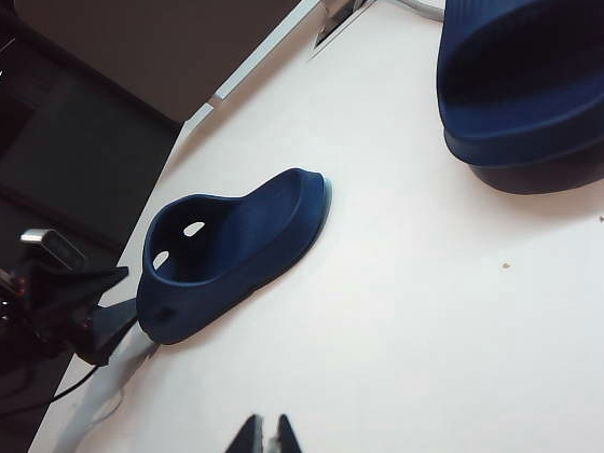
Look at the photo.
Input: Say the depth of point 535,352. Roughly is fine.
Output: 0.18 m
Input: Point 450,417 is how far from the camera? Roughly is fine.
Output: 0.20 m
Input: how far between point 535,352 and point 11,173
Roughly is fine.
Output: 3.39 m
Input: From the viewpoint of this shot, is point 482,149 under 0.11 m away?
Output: nope
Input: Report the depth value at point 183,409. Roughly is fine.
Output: 0.39 m
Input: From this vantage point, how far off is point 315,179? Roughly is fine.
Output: 0.37 m
